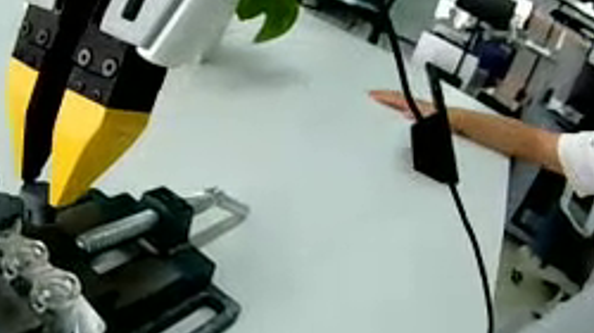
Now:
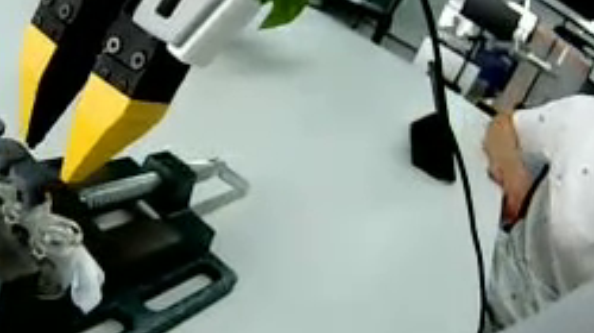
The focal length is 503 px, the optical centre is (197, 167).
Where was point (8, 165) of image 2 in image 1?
[3, 222]
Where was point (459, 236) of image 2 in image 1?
[460, 239]
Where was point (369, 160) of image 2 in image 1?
[369, 169]
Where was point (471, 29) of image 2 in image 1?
[468, 20]
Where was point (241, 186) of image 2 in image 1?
[240, 212]
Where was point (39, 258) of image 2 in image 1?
[40, 311]
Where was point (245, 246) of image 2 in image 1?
[248, 274]
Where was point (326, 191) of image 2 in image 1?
[327, 207]
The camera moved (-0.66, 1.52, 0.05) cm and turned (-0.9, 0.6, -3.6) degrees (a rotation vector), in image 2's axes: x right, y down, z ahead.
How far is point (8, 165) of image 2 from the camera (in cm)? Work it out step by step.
Same point in image 1: (3, 222)
Lens distortion: too large to triangulate
Depth ~ 20.2 cm
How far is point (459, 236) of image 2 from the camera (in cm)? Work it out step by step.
Same point in image 1: (460, 239)
Lens distortion: too large to triangulate
Depth ~ 50.7 cm
